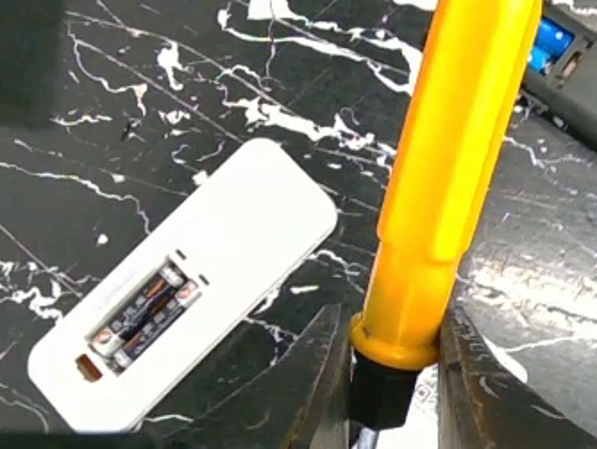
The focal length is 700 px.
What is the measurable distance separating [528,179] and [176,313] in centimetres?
14.7

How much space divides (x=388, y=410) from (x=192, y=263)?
0.155 meters

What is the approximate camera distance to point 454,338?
4.61 inches

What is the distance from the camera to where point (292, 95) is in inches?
11.77

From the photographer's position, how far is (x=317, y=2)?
0.304 m

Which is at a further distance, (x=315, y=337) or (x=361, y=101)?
(x=361, y=101)

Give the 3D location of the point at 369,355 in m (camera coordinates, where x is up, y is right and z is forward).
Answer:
(-0.024, 0.013, 0.127)

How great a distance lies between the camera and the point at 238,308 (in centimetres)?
27.3

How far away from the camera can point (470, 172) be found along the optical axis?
114mm

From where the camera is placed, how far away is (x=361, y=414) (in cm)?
13.3

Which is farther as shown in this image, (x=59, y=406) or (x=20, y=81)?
(x=20, y=81)

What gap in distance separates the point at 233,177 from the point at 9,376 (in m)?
0.126

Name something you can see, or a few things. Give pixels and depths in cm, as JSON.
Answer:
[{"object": "orange-handled screwdriver", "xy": [444, 174], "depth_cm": 11.5}]

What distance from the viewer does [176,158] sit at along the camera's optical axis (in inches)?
12.03

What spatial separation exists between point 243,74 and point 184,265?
8.8 centimetres

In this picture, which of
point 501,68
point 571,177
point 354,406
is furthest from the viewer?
point 571,177

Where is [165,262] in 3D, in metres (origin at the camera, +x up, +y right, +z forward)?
(-0.015, -0.050, 0.279)

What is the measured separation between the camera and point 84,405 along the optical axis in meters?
0.276
